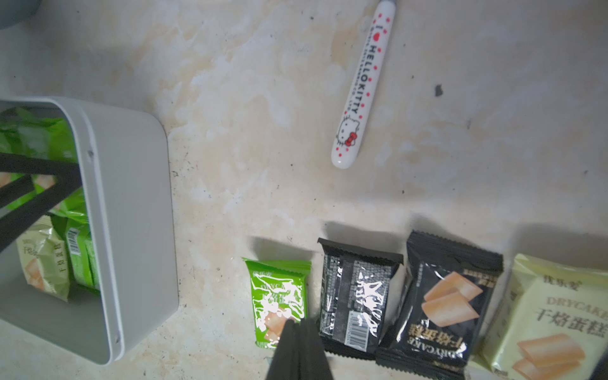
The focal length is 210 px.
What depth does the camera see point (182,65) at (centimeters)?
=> Point (182,65) sits about 15.8 cm away.
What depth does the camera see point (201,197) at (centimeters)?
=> Point (201,197) sits about 17.8 cm away.
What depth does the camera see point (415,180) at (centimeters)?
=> Point (415,180) sits about 13.0 cm away.
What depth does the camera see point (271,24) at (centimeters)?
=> Point (271,24) sits about 13.6 cm away.
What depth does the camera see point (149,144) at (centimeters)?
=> Point (149,144) sits about 16.2 cm away.
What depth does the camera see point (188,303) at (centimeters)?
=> Point (188,303) sits about 20.8 cm away.
